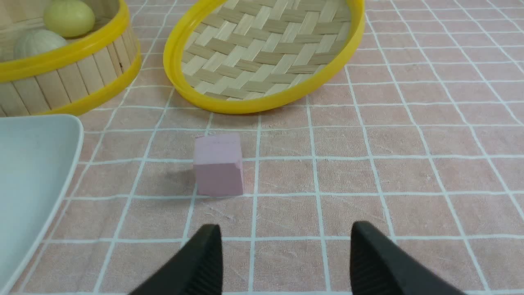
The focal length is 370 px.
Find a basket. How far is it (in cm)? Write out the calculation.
Position in the image: (255, 51)
Opposite edges: (163, 56), (350, 56)
Span in pixels = 350 - 163 = 187 px
Real span: about 20.8 cm
Depth = focal length * real span / span in pixels = 370 * 20.8 / 187 = 41.2 cm
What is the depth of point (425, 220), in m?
0.261
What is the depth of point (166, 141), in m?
0.337
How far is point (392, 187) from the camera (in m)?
0.285
